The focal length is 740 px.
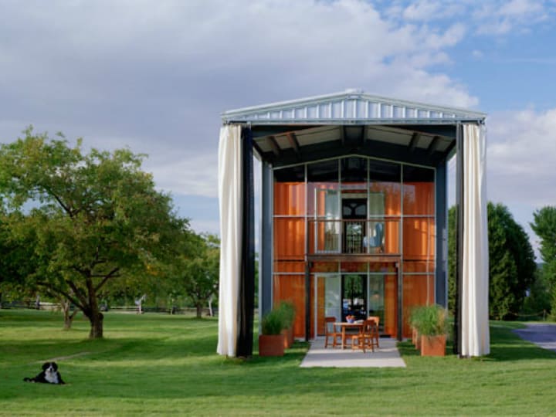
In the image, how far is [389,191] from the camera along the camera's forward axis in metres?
22.9

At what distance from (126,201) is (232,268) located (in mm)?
8698

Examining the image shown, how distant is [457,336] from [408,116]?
5.21m

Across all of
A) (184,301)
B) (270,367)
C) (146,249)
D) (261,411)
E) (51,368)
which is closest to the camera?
(261,411)

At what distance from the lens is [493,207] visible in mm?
41819

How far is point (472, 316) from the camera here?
54.9 ft

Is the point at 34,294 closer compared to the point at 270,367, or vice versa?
the point at 270,367

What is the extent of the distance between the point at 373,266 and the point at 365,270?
264mm

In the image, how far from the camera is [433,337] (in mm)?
17193

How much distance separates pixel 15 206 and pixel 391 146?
12.7 metres

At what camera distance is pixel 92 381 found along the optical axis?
13494mm

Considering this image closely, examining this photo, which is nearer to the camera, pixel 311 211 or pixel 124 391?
pixel 124 391

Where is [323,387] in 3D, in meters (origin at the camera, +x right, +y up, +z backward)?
(0.79, -3.09, -12.85)

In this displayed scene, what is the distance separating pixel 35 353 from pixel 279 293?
7.51 meters

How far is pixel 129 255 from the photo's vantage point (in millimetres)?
25147

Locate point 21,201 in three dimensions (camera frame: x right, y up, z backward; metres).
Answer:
(-8.58, 0.25, -24.91)

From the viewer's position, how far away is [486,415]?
34.4ft

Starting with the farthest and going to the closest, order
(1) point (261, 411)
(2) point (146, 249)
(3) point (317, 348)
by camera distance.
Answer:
(2) point (146, 249) > (3) point (317, 348) > (1) point (261, 411)

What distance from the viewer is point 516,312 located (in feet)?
133

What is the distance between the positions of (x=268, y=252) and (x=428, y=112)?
7.10 meters

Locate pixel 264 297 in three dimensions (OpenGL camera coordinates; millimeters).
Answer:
(-397, -2623, -21863)

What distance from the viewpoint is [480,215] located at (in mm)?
16873

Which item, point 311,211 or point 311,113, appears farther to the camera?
point 311,211
